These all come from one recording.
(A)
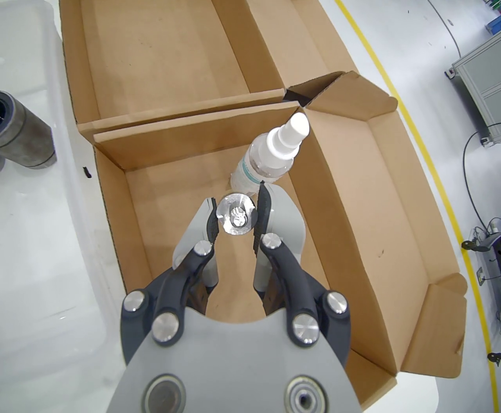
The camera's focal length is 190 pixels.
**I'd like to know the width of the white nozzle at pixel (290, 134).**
Around 1.7 centimetres across.

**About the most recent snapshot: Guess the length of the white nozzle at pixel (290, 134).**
close to 3.2 centimetres

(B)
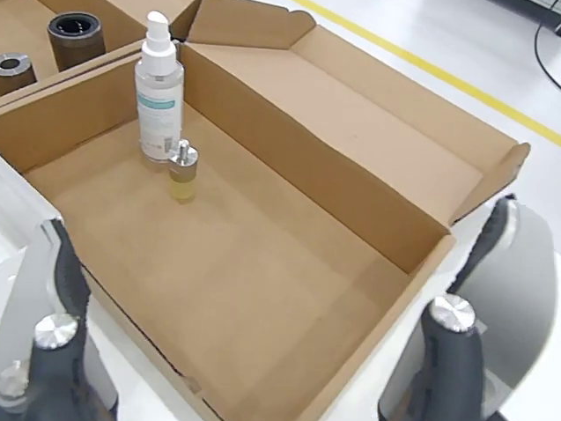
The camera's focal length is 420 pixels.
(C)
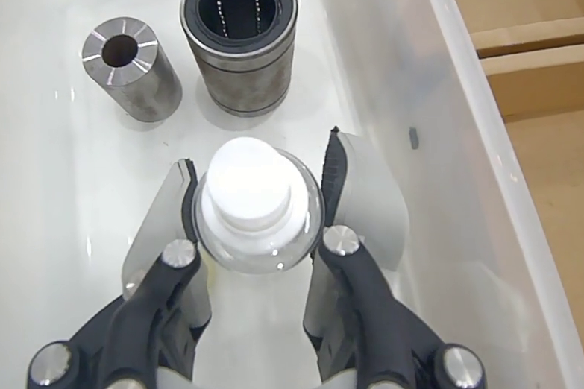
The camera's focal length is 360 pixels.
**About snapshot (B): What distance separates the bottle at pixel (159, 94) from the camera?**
It's about 35.2 centimetres away.

